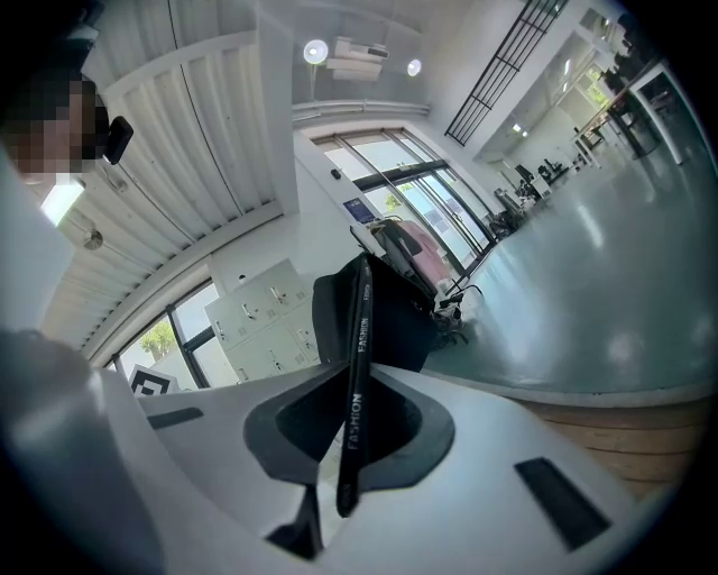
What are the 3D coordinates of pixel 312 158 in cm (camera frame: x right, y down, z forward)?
(-79.6, -222.5, 260.2)

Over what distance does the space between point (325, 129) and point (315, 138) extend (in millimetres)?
327

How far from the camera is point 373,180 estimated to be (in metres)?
3.069

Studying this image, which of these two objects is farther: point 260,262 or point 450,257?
point 450,257

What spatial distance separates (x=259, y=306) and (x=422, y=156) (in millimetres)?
5362

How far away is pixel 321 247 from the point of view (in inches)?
83.69

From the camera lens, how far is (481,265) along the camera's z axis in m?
2.977

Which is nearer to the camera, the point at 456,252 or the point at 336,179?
the point at 336,179

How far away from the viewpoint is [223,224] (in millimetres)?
1800

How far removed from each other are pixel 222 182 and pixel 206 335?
1880mm

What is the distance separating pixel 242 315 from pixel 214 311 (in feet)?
0.913

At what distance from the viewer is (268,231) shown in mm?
2042

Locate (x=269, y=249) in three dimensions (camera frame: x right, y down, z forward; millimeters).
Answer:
(-1093, -414, 1977)

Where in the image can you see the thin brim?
(356, 371)

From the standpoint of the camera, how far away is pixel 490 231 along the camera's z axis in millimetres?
3527

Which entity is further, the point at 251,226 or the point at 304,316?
the point at 251,226

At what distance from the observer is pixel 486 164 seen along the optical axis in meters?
4.401

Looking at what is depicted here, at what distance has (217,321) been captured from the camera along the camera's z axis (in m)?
1.207
